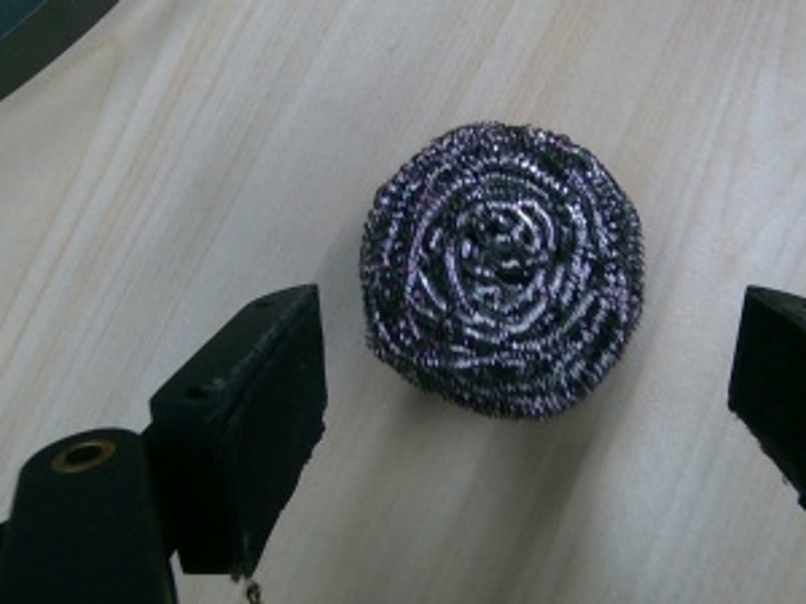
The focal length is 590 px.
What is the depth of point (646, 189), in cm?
15.0
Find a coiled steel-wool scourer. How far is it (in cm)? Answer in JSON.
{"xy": [503, 253], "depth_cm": 10.5}
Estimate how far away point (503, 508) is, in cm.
13.9
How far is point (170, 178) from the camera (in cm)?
14.6
